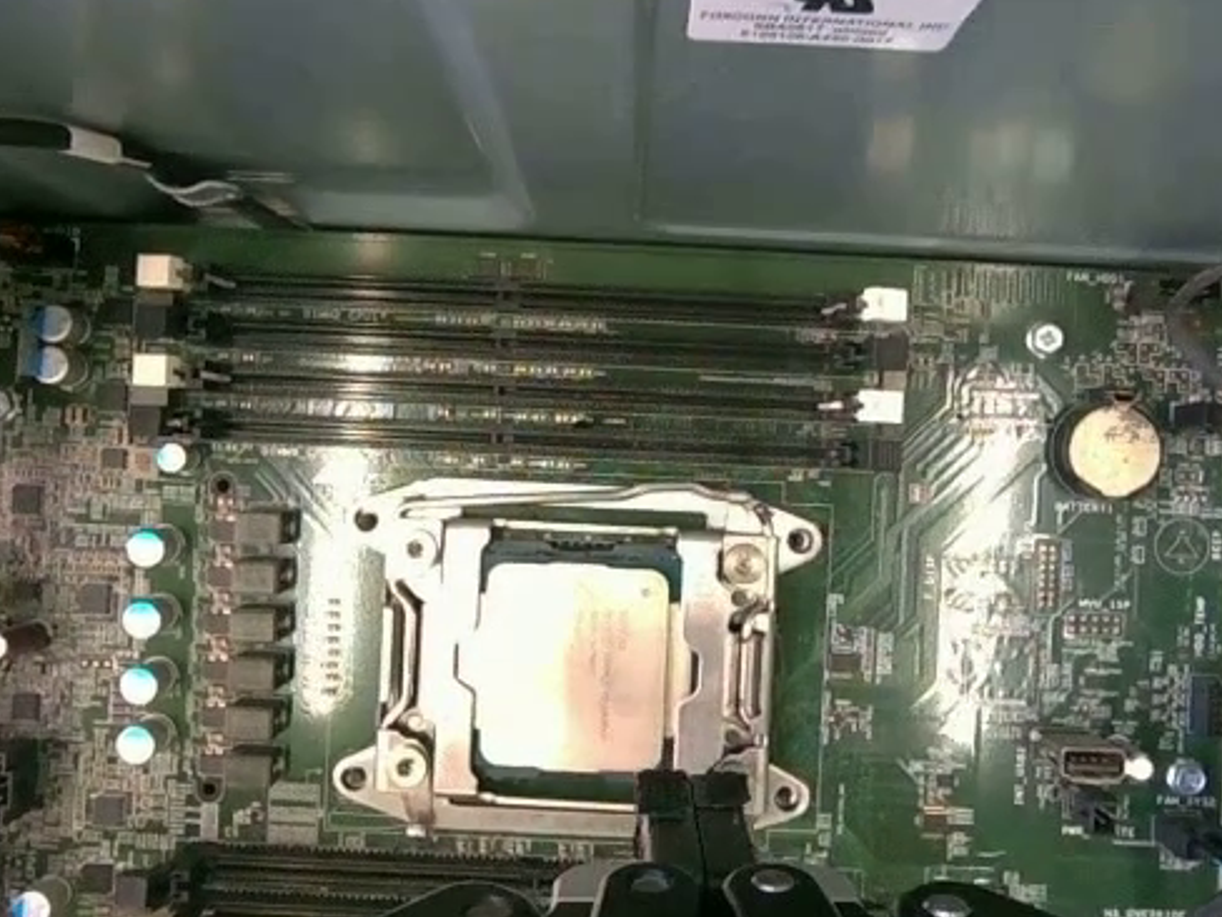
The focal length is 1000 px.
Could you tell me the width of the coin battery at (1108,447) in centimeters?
2.4 cm
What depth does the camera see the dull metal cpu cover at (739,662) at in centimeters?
21.0 cm
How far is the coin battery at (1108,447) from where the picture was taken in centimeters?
21.2 cm
